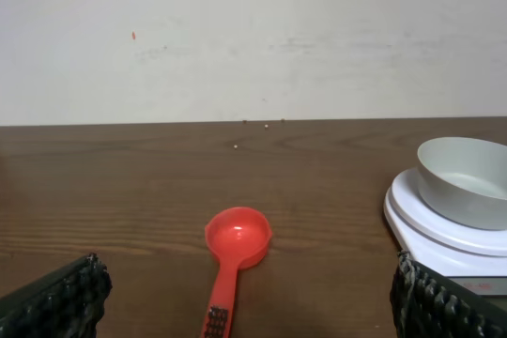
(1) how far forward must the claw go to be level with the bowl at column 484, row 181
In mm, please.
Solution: about 230 mm
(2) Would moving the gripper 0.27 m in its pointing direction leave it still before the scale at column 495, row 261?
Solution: no
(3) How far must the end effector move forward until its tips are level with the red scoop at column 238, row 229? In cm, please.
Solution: about 19.3 cm
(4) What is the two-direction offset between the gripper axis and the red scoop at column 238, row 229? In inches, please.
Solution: left: 0.6 in / down: 5.0 in
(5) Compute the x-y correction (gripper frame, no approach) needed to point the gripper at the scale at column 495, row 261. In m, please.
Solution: right: 0.221 m / down: 0.123 m
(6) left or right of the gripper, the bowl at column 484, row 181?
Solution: right
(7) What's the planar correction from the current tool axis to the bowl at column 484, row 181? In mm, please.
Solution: right: 263 mm / down: 90 mm
